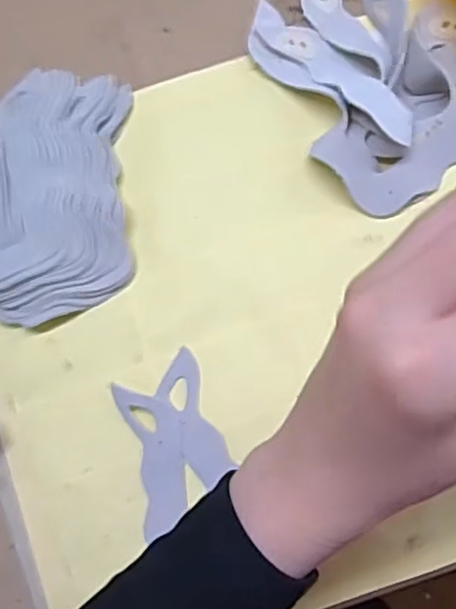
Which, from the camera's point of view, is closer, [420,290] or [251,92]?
[420,290]

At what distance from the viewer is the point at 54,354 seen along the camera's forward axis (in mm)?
389

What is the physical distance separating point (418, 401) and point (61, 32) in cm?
35.2

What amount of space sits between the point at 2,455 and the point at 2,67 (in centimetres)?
23.3

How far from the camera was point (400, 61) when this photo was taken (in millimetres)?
397

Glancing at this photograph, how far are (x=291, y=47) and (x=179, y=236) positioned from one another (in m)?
0.131

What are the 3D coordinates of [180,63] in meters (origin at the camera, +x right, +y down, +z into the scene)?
(-0.029, -0.145, 0.425)

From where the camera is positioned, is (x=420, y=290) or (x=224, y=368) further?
(x=224, y=368)

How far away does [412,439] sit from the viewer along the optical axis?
0.612 ft

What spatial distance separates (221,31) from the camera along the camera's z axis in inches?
16.88

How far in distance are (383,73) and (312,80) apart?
4.1cm

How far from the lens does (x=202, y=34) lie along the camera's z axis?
42.8 centimetres

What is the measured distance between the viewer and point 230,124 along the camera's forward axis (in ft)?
1.361

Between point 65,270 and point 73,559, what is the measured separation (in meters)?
0.159

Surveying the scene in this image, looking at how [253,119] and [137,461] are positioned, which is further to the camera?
[253,119]

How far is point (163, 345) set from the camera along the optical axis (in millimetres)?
388

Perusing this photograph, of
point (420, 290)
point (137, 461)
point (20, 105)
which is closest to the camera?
point (420, 290)

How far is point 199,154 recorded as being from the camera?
0.412m

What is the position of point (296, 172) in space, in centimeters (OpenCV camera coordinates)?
(4.1, -7.7, 40.6)

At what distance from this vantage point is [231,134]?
414 millimetres

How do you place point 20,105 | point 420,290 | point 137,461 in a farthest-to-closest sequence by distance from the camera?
point 20,105
point 137,461
point 420,290

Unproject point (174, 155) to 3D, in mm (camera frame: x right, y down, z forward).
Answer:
(-32, -87, 412)
